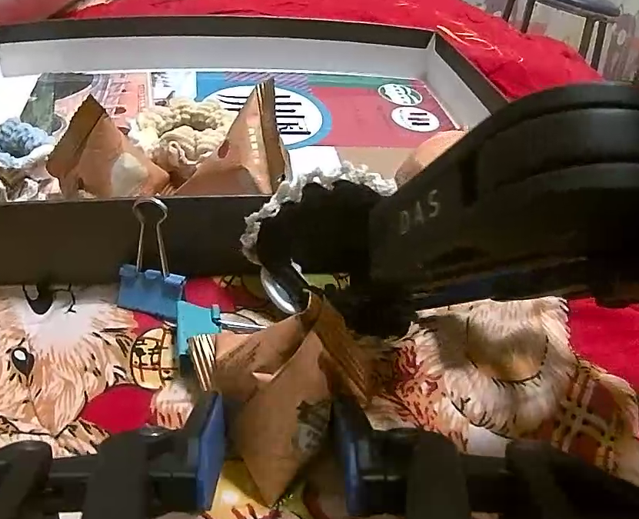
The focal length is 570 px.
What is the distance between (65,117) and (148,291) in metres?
0.156

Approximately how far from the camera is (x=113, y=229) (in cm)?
20.1

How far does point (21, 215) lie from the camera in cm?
18.8

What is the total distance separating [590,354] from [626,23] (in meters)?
2.147

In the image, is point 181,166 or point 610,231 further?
point 181,166

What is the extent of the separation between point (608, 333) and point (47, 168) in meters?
0.249

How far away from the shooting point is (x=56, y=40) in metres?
0.340

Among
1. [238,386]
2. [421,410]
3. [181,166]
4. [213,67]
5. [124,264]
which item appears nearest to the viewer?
[238,386]

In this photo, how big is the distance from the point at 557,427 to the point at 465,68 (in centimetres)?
25.2

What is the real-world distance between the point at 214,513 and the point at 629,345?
18.0 cm

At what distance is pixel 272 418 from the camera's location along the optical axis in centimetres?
14.0

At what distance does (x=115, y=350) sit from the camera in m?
0.193

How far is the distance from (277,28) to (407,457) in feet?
1.119

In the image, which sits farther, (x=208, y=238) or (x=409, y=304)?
(x=208, y=238)

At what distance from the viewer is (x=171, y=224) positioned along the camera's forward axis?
7.98 inches

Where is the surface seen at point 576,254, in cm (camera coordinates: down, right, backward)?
(-0.1, 5.2, -10.8)

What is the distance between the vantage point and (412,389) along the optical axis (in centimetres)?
19.4

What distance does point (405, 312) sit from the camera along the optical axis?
0.528 ft

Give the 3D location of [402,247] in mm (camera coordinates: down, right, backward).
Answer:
(-3, 19, -128)

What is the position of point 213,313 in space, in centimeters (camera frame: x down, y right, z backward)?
(1.9, -3.8, -20.4)

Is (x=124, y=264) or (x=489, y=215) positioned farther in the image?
(x=124, y=264)

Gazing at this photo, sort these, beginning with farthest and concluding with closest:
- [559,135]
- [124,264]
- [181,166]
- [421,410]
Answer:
1. [181,166]
2. [124,264]
3. [421,410]
4. [559,135]

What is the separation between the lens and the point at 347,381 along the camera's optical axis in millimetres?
138
